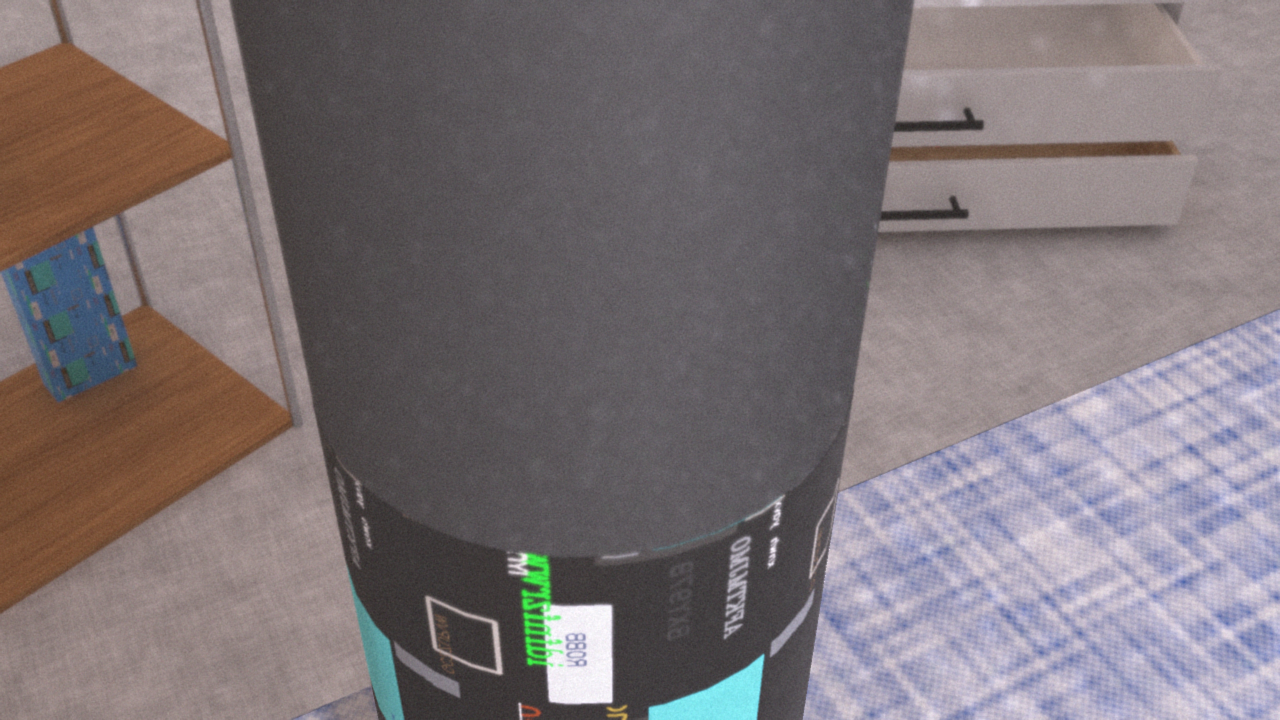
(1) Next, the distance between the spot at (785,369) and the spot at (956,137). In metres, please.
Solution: About 1.383 m, straight-line.
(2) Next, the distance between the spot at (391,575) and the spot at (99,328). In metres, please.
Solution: Around 1.239 m, point to point.
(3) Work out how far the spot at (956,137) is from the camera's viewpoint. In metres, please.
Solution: It's 1.501 m away.
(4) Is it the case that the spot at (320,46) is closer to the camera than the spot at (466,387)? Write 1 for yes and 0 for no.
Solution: 1
